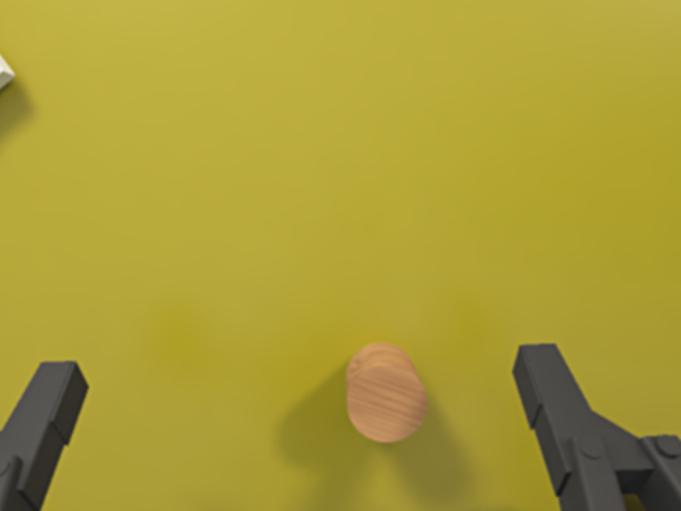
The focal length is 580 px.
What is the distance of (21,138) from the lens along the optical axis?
177 mm

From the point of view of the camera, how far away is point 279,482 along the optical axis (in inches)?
7.33

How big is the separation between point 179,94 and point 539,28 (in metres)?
0.108

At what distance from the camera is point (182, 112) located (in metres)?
0.176

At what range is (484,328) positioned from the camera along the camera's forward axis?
0.182 metres

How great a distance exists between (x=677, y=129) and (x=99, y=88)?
0.569 ft

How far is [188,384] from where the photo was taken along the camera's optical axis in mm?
184

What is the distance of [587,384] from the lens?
183 millimetres

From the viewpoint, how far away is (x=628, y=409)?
0.603 feet

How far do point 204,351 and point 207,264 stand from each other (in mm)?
28

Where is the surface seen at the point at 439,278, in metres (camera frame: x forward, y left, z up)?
(0.180, -0.030, -0.007)

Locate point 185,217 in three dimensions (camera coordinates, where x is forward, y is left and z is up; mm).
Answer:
(179, 48, 12)

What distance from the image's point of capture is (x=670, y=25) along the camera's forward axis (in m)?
0.174

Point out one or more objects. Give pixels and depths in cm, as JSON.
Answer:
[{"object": "cylinder", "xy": [384, 392], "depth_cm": 15.7}]
